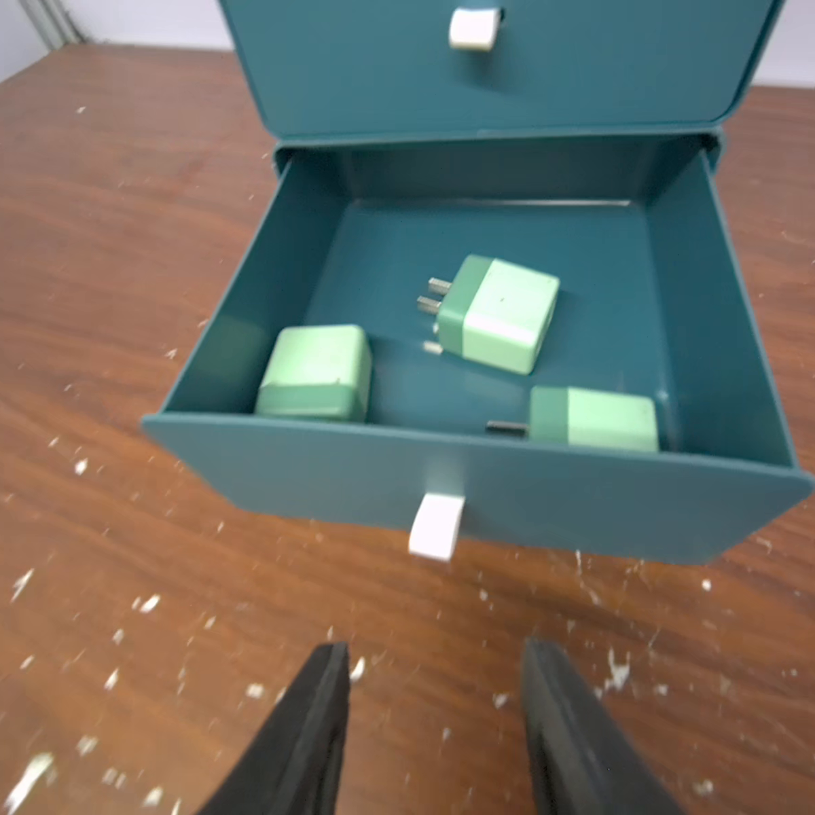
[INFO] the mint green plug at [492, 312] width across (millimeters): 47
[INFO] depth order the bottom drawer at [596, 210] vs the mint green plug at [492, 312] - farther: bottom drawer
[INFO] 3D dist the bottom drawer at [596, 210] to the mint green plug at [492, 312] (millimeters): 116
